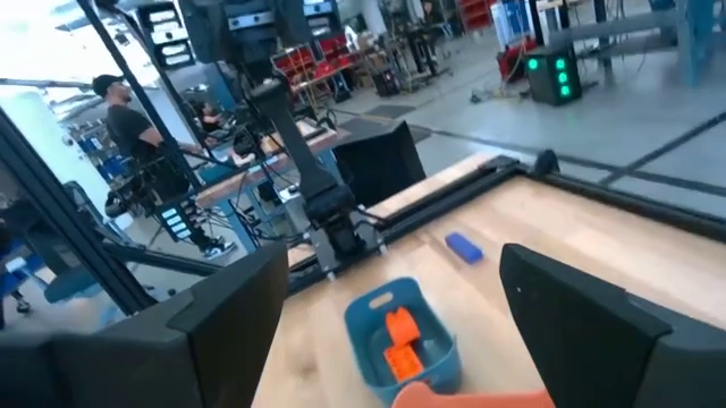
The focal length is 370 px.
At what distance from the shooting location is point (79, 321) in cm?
293.4

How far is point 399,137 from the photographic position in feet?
8.300

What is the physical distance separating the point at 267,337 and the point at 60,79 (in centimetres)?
508.5

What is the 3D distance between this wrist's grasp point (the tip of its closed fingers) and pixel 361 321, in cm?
39.1

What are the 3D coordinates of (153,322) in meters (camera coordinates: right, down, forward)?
(-0.035, 0.021, 0.061)

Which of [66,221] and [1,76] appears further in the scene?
[1,76]

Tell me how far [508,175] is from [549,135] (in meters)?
2.459

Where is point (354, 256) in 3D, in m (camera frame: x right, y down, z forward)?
(-0.013, 0.102, 0.656)

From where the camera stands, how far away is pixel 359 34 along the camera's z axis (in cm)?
534.0

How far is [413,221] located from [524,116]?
315.6 cm

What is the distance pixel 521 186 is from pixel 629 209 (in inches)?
7.68

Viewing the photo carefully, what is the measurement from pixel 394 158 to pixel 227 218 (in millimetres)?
1193

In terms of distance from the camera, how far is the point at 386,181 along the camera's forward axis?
2.623 metres

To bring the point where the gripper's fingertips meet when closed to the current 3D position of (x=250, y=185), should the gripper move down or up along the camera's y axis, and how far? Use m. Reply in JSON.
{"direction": "up", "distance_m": 0.091}

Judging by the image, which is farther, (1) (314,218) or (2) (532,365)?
(1) (314,218)

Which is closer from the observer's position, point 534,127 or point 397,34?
point 534,127

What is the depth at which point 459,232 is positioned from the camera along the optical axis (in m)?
0.625

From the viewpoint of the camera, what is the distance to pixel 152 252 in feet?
1.924

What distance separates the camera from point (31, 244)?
2.475 meters

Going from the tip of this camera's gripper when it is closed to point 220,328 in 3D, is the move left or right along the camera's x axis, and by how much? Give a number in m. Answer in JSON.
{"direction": "left", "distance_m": 0.036}

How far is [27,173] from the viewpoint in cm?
51.1

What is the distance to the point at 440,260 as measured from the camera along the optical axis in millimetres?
580

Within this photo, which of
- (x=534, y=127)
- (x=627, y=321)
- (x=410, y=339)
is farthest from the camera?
(x=534, y=127)

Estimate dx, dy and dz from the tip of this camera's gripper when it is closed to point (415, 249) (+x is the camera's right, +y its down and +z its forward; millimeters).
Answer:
(83, 68, 525)

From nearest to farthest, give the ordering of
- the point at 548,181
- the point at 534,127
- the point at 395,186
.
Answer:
the point at 548,181, the point at 395,186, the point at 534,127

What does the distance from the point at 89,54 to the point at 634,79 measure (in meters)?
5.523

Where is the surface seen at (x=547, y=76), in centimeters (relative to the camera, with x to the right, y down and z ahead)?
(168.3, -111.9, 328.6)
